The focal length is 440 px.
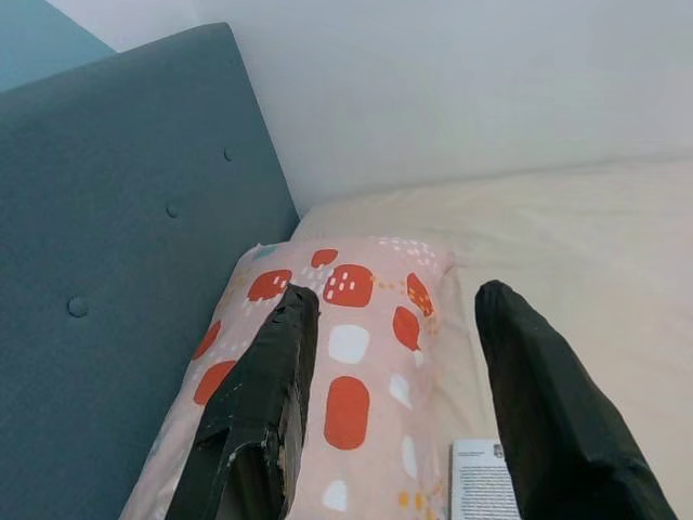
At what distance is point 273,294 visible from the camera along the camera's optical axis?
2.026 feet

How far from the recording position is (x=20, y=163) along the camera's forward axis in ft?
1.450

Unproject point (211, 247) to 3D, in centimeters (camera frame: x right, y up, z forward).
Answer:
(-22.9, 2.4, 74.6)

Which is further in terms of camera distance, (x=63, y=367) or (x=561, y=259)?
(x=561, y=259)

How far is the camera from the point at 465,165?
100.6 centimetres

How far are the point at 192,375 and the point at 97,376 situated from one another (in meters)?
0.107

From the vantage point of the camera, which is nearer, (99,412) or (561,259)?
(99,412)

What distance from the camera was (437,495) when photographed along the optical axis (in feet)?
1.585

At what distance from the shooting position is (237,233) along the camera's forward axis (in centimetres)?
82.8

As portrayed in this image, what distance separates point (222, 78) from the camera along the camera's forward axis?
2.755 feet

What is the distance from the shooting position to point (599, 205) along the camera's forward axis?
0.847 metres

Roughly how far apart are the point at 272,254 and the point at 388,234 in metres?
0.285

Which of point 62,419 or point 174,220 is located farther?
point 174,220

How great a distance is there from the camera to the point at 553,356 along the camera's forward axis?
74 millimetres

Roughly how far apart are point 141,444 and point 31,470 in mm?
133

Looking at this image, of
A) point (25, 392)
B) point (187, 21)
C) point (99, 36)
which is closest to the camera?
point (25, 392)

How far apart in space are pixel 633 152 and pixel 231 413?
3.593ft

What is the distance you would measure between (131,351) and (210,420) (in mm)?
548

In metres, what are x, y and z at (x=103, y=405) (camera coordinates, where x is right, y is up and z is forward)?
(-0.276, -0.162, 0.501)

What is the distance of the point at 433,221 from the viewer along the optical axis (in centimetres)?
92.4

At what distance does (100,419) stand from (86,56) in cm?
48.9

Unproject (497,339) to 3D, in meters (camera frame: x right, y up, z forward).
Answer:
(0.031, -0.016, 0.093)

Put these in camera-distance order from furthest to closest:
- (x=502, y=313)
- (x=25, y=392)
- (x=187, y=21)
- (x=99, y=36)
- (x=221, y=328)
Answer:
(x=187, y=21)
(x=99, y=36)
(x=221, y=328)
(x=25, y=392)
(x=502, y=313)
